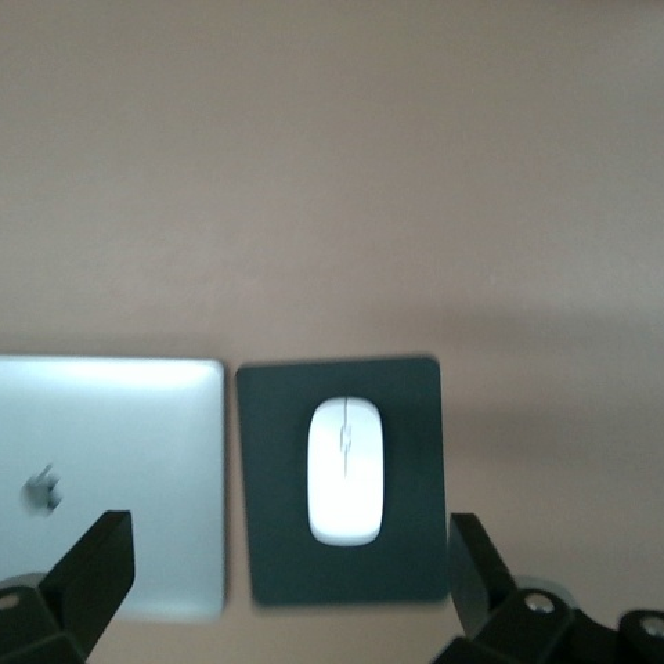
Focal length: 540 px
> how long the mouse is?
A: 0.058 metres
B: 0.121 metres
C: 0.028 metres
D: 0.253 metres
B
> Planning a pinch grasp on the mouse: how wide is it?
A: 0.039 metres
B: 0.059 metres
B
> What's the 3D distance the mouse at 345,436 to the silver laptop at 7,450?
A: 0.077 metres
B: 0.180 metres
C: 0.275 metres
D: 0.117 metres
C
